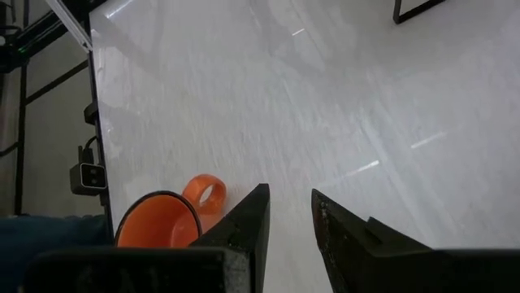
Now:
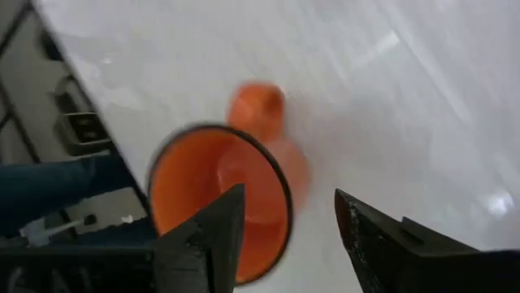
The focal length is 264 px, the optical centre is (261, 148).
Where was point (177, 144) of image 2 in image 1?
[148, 200]
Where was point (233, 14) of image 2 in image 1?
[214, 131]
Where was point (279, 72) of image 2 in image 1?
[230, 173]
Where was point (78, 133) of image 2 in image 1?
[84, 178]
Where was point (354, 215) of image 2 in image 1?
on the gripper
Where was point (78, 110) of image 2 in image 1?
[92, 162]
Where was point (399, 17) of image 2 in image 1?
[302, 159]
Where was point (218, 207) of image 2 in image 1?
on the gripper
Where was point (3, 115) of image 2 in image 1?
[12, 144]
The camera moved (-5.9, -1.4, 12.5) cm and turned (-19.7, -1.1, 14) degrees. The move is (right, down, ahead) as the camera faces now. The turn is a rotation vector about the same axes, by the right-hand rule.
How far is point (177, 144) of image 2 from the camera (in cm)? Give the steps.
Match in image 1: (148, 200)
Lens distortion: small
Without the rotation = (148, 200) rotated by (19.7, 1.1, -14) degrees = (161, 134)
Parallax in x = 161 - 177 = -16 px
Pixels from centre = 161 - 261 = -100 px
Depth = (focal length * move right - pixels from centre * move ahead) / parallax = (264 * (-5.9) - (-100) * 12.5) / (-16) = (-1557.6 - (-1250)) / (-16) = -307.6 / (-16) = 19.2 cm
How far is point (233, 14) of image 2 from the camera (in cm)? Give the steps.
Match in image 1: (214, 131)
Lens distortion: small
Without the rotation = (214, 131) rotated by (19.7, 1.1, -14) degrees = (201, 48)
Parallax in y = 48 - 14 = 34 px
Pixels from centre = 48 - 148 = -100 px
Depth = (focal length * move down - pixels from centre * move ahead) / parallax = (264 * (-1.4) - (-100) * 12.5) / 34 = (-369.6 - (-1250)) / 34 = 880.4 / 34 = 25.9 cm
